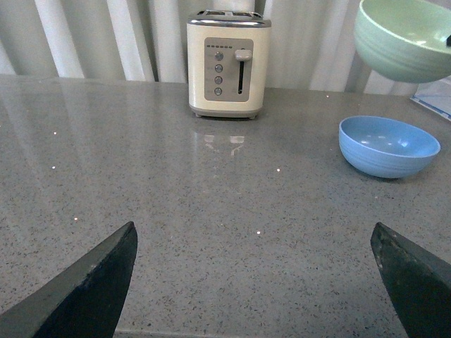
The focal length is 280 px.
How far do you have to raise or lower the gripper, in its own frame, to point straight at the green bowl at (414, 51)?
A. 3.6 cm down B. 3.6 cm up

B

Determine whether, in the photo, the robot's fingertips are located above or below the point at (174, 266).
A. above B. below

A

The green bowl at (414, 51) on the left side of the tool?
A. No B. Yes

A

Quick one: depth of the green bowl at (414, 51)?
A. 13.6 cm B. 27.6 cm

B

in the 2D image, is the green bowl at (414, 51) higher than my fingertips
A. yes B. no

A

